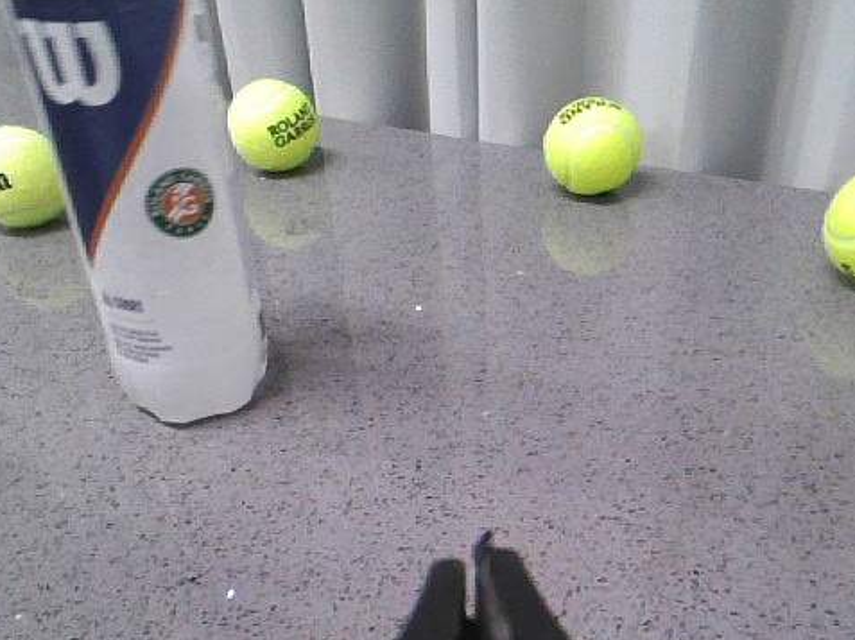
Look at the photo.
Input: Width of the ball at 592,144 please. Measure in m. Roughly is fine.
Output: 0.07
